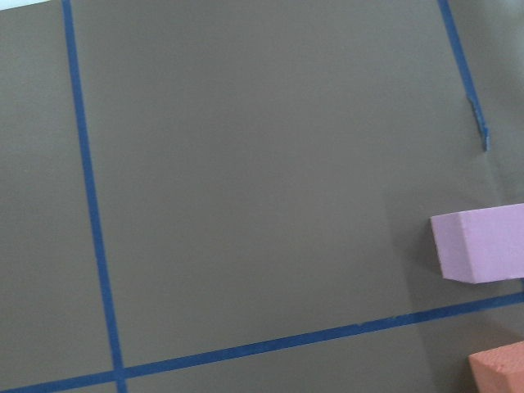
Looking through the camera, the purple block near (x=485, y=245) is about 0.31 m away.
